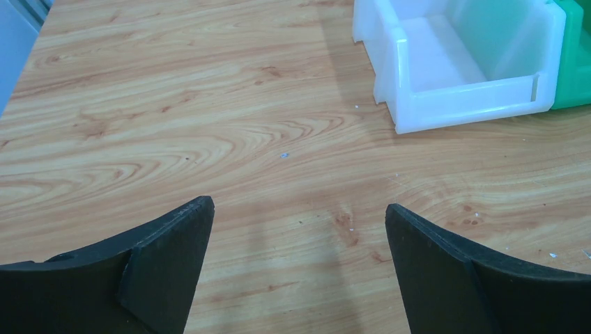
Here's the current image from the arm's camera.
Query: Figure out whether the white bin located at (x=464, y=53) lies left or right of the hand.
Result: Right.
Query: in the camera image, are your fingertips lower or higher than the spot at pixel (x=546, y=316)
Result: Higher.
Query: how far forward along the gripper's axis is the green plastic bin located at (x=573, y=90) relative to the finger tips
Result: 11.1 centimeters.
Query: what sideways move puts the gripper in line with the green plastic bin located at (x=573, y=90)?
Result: 20.3 centimeters right.
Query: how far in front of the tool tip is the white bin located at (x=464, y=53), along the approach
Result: 20.6 centimeters.
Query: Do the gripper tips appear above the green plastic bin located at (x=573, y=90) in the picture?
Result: No.
